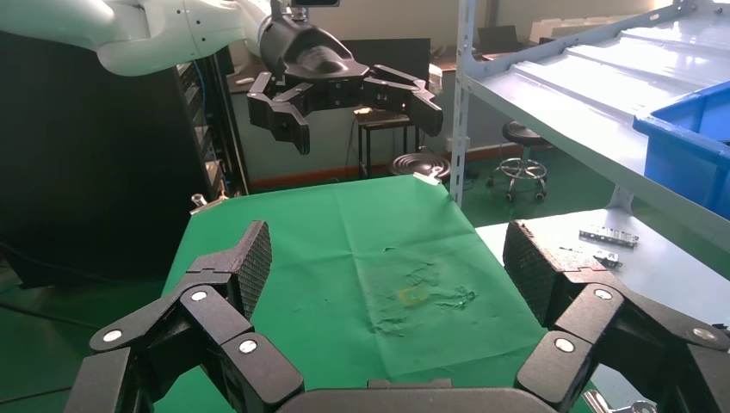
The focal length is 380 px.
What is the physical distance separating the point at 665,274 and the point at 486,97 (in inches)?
23.03

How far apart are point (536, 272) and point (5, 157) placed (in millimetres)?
2052

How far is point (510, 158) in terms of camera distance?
3.263 m

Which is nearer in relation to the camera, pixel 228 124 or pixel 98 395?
pixel 98 395

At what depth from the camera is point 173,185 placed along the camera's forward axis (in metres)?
1.699

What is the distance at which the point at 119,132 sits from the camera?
1.536 metres

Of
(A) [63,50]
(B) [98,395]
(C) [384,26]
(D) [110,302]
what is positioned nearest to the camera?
(B) [98,395]

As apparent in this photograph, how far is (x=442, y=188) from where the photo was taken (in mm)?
957

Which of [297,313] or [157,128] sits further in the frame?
[157,128]

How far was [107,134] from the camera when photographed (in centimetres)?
153.2

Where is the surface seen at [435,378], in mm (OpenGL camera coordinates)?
(95, -235, -525)

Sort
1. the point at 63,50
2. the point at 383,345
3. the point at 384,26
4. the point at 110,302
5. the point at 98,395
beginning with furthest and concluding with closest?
1. the point at 384,26
2. the point at 110,302
3. the point at 63,50
4. the point at 383,345
5. the point at 98,395

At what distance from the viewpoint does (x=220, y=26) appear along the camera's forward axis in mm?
493

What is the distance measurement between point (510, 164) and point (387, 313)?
116.42 inches

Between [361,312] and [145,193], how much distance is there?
147.7 centimetres

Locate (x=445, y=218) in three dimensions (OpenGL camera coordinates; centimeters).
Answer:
(17.5, -1.9, -84.4)

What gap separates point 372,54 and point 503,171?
1510 mm

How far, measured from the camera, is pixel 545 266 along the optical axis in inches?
4.69

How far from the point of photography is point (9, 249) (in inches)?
66.54

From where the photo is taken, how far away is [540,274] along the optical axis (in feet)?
0.404

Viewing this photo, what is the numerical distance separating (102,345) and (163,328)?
0.045 ft

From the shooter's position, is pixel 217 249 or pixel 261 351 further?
pixel 217 249

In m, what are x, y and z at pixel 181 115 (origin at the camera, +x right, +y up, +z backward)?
(-0.777, 0.397, -1.558)
